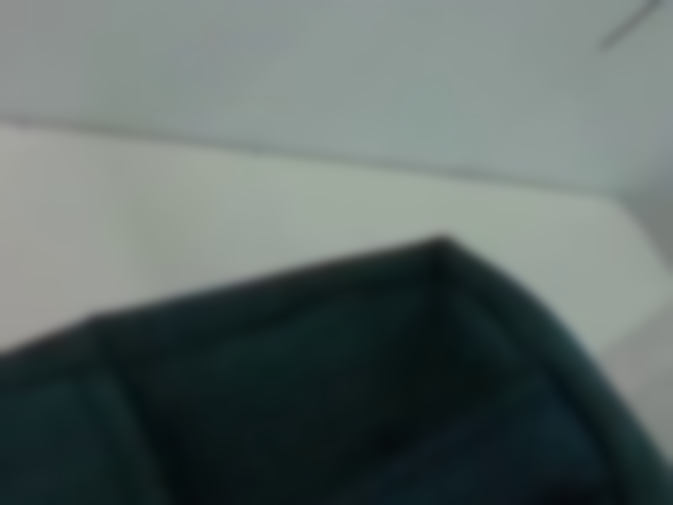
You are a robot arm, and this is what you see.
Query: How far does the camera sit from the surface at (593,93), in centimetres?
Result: roughly 74.1 centimetres
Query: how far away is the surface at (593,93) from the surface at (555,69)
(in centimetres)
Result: roughly 5.7 centimetres
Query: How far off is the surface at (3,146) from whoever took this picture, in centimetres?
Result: roughly 50.4 centimetres
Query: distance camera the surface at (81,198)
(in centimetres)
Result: roughly 51.8 centimetres
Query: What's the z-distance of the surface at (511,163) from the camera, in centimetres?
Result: roughly 77.5 centimetres
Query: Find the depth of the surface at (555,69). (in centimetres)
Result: roughly 69.1 centimetres
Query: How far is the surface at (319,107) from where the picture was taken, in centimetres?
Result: roughly 61.2 centimetres
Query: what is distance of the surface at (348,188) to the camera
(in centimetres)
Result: roughly 66.5 centimetres
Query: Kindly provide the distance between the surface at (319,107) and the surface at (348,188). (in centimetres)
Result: roughly 6.2 centimetres
